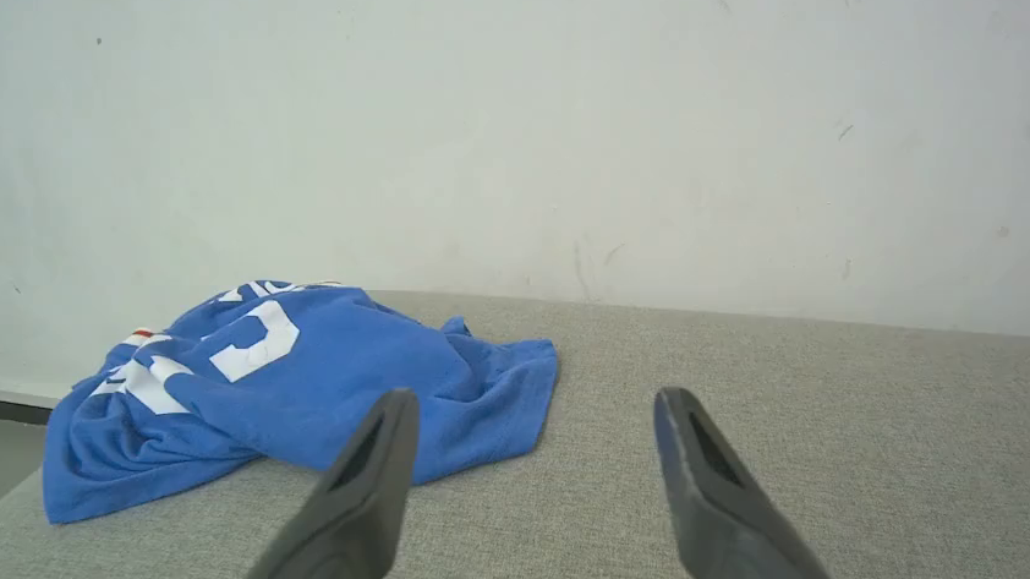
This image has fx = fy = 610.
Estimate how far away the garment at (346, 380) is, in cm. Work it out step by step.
Actual size: about 29.1 cm
Edge pixels: (52, 413), (555, 358)
Size in pixels = sqrt((555 - 52)^2 + (413 - 358)^2) = 506 px
Distance from the camera = focal length * actual size / size in pixels = 610 * 29.1 / 506 = 35.1 cm
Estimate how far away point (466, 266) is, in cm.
68.2
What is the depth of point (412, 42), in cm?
57.5
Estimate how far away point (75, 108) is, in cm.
68.6
